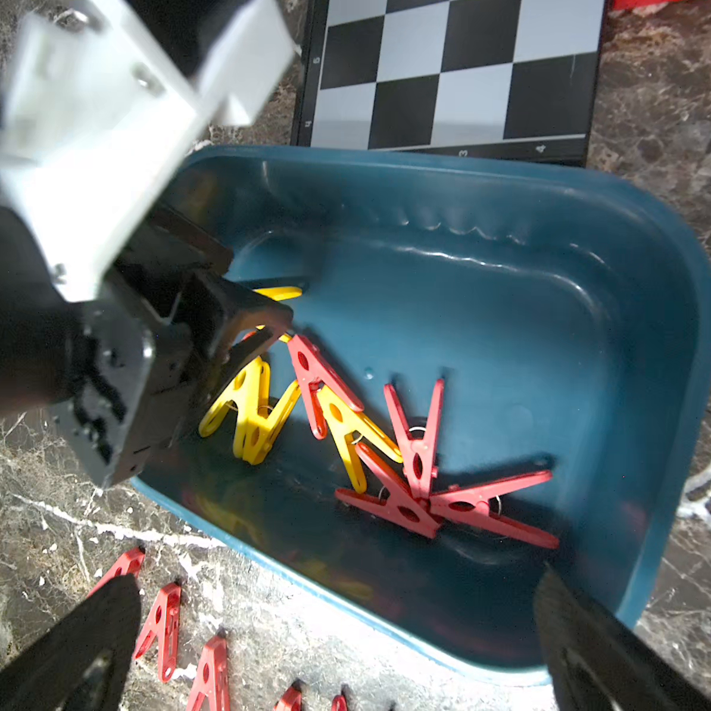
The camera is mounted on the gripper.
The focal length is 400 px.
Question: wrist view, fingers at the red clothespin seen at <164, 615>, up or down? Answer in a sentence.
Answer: Camera frame says down.

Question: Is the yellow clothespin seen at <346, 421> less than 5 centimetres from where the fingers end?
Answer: no

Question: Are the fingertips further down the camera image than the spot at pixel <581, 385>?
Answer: Yes.

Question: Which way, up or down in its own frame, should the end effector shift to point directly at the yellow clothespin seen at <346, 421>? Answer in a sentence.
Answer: It's down.

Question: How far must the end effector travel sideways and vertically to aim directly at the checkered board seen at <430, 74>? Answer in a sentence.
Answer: That's 4.4 centimetres right and 11.7 centimetres up.

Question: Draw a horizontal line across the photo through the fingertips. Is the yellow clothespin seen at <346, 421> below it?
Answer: No.

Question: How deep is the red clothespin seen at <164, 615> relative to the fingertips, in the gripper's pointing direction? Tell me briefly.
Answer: 10.2 centimetres or so.

